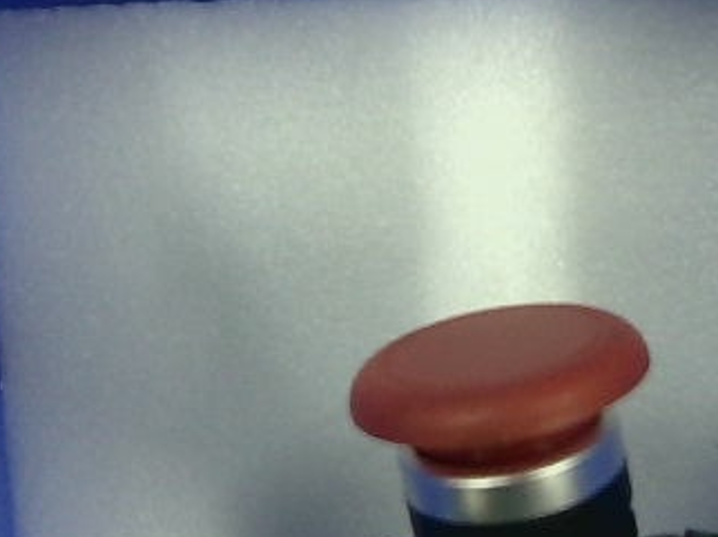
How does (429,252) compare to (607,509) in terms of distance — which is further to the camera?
(429,252)

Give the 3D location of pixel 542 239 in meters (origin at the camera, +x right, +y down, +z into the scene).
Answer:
(0.032, -0.005, 0.178)

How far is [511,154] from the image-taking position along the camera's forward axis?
177 millimetres

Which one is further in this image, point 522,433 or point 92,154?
point 92,154

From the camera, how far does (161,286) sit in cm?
18.8

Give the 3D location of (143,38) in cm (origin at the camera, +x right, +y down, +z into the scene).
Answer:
(-3.7, -4.0, 18.3)

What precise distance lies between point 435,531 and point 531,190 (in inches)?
2.52

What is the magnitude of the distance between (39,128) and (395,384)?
84 millimetres

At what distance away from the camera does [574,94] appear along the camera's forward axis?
17.5 centimetres

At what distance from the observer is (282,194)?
184 millimetres

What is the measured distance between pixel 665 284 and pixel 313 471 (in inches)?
2.79

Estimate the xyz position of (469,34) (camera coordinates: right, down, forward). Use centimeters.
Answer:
(1.9, -4.0, 17.6)

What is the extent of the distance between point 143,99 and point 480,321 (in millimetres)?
72

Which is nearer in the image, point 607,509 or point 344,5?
point 607,509

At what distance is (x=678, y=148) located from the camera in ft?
0.57

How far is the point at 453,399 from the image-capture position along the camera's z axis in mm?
137

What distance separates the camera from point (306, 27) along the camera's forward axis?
0.590ft

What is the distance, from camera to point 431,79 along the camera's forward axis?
0.18m

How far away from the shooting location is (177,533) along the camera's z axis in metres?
0.19

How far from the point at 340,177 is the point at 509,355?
0.171 ft

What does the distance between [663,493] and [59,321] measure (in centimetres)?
11.1
